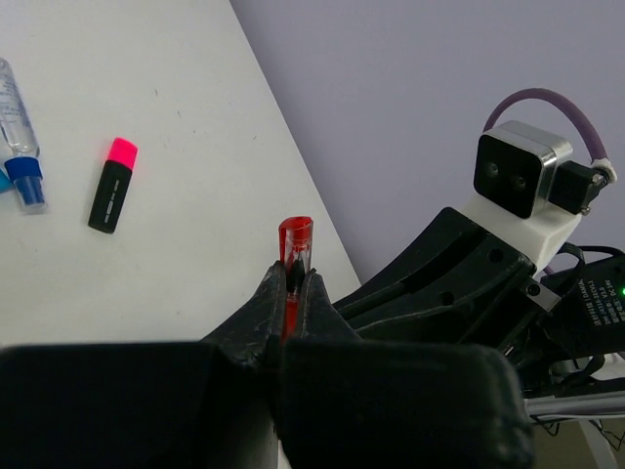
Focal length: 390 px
Input: which one is more distant the surface at (200, 296) or the surface at (576, 43)
Output: The surface at (576, 43).
Input: What's the camera depth reading for the surface at (255, 98)?
Output: About 67.6 cm.
Input: Depth reading at the surface at (164, 30)?
Output: About 54.2 cm.
Input: Distance of the surface at (557, 386) from camera < 20 cm?
Output: No.
Input: Pick the farther one: the surface at (569, 324) or the surface at (490, 279).
Output: The surface at (569, 324).
